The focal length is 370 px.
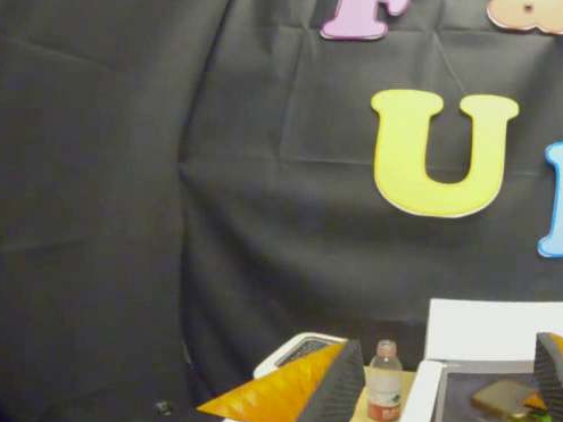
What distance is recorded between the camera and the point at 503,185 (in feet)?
2.335

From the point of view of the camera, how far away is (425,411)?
12.83 inches

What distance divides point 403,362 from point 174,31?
1095mm

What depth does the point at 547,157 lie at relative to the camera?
2.188 feet

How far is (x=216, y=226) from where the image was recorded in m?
0.945

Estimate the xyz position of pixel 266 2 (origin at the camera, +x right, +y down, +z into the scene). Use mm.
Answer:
(-113, -686, 949)

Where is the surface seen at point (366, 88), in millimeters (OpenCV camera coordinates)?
(195, -345, 838)

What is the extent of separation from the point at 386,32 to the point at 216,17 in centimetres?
50.9

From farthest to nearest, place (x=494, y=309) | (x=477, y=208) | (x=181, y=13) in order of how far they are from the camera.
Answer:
(x=181, y=13)
(x=477, y=208)
(x=494, y=309)

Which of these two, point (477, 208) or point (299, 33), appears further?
point (299, 33)

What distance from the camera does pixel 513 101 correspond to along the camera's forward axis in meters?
0.698

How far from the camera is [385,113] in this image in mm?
812

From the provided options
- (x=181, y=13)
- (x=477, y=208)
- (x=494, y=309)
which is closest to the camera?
(x=494, y=309)

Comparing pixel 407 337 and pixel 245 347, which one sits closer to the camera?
pixel 407 337

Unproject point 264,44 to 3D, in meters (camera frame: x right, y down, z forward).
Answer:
(-0.087, -0.506, 0.930)

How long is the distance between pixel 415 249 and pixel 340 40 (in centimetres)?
64.5

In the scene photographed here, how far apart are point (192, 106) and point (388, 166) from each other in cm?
57.6

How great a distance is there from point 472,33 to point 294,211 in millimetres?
688

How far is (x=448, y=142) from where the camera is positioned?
0.765 metres

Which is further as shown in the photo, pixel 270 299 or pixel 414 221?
pixel 270 299

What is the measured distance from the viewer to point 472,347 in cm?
44.9

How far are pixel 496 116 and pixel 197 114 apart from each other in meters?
0.785

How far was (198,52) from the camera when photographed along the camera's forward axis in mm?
915
